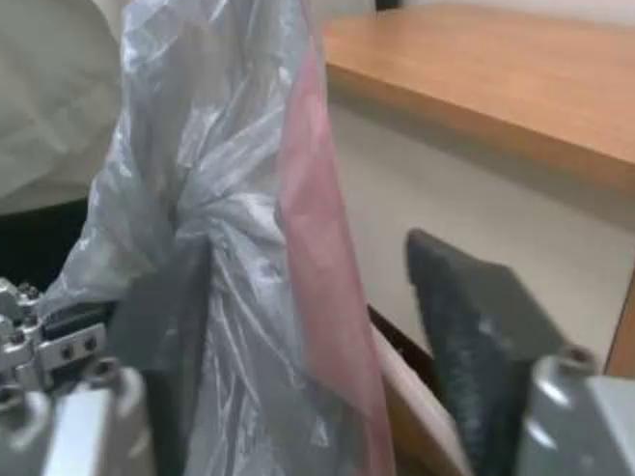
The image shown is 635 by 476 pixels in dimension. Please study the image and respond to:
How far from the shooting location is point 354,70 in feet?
1.27

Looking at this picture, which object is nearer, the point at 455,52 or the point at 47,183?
the point at 47,183

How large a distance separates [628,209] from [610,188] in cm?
1.2

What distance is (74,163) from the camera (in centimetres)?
33.4

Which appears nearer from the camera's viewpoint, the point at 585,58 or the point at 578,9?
the point at 585,58

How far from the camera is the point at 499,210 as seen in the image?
1.074ft

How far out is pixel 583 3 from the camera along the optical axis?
55.5cm

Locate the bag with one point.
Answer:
(242, 297)

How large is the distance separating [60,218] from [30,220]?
0.02 metres

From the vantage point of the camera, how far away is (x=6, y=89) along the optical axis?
28.2 cm

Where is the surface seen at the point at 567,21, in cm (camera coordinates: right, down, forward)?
(27.3, -17.8, 54.7)

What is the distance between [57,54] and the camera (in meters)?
0.28

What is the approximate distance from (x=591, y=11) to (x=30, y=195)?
0.58m

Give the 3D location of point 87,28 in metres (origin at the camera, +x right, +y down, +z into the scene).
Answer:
(-0.146, -0.100, 0.286)

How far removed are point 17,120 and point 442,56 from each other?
335mm

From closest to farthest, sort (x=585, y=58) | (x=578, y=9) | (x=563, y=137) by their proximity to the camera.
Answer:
1. (x=563, y=137)
2. (x=585, y=58)
3. (x=578, y=9)

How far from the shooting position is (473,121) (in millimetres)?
312

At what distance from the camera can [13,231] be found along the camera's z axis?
331 mm
